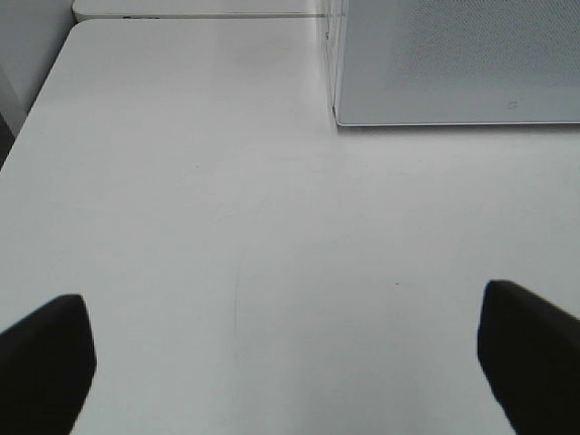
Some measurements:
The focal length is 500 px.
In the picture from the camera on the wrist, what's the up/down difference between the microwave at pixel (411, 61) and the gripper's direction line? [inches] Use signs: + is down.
-1.8
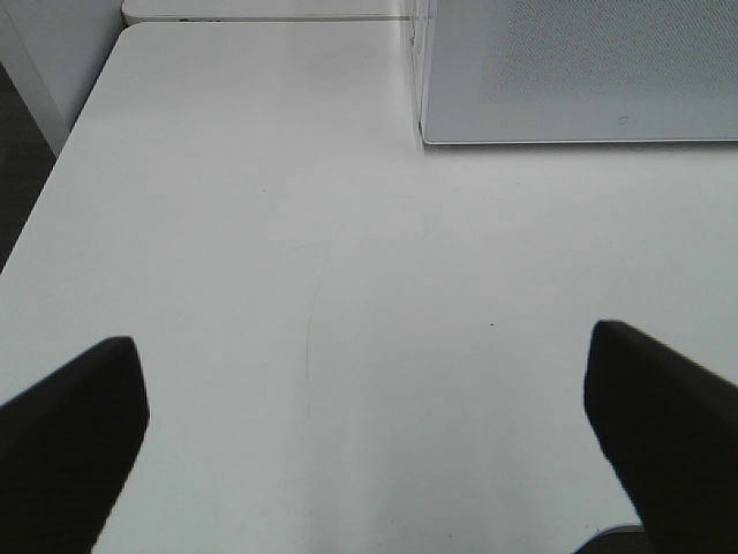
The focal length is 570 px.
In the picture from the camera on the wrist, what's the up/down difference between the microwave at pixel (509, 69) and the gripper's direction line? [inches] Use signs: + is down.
-1.8
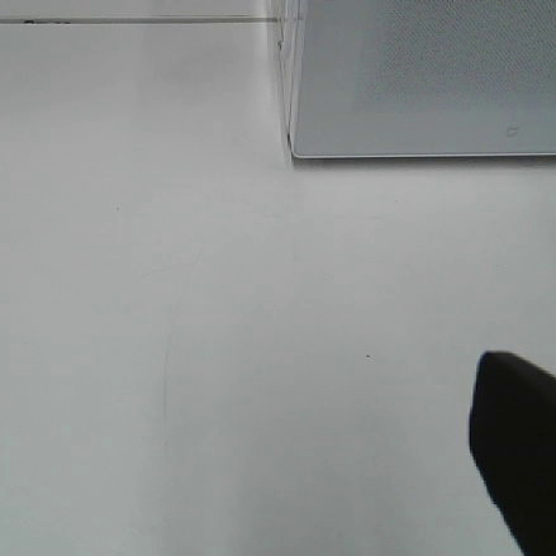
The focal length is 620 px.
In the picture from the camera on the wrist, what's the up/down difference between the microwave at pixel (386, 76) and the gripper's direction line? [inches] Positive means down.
-1.8
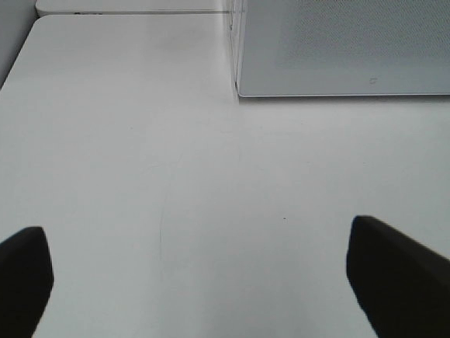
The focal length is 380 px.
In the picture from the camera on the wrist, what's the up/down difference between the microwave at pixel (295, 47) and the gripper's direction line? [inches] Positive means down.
-1.8
